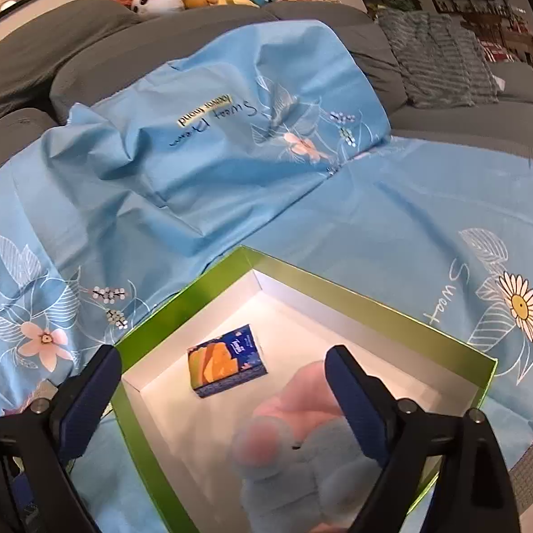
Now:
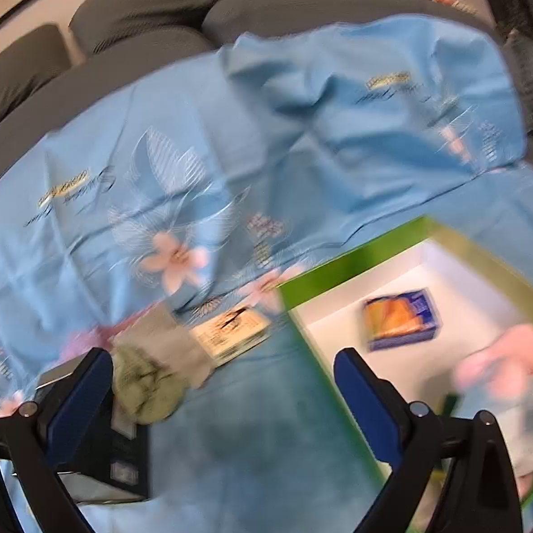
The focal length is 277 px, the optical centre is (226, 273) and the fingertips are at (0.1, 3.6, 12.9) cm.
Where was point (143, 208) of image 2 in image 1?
[7, 304]
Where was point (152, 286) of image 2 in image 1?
[35, 368]
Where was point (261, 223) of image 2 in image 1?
[104, 291]
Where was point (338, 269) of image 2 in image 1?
[168, 320]
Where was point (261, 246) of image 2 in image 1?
[114, 310]
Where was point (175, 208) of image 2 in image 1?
[29, 299]
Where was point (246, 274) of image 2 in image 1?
[108, 339]
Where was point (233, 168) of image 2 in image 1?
[61, 255]
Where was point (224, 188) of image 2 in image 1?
[59, 274]
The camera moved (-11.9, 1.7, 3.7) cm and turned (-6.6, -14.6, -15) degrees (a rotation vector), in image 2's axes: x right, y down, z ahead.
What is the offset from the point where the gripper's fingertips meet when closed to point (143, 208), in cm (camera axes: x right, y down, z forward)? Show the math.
Match in image 1: (7, 304)
Lens distortion: too large to triangulate
Estimated depth ≈ 33.5 cm
Right of the camera ≈ -10.5 cm
Down from the camera ≈ -8.2 cm
Offset = (right, down, depth) − fingertips = (-10.5, -8.2, 33.5) − (0.1, 3.6, 12.9) = (-10.6, -11.8, 20.6) cm
Between the fingers? no
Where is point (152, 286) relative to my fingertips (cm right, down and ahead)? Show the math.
Match in image 1: (35, 368)
Lens distortion: too large to triangulate
Estimated depth ≈ 36.7 cm
Right of the camera ≈ -10.0 cm
Down from the camera ≈ 1.9 cm
Offset = (right, down, depth) − fingertips = (-10.0, 1.9, 36.7) − (0.1, 3.6, 12.9) = (-10.1, -1.7, 23.8) cm
Between the fingers? no
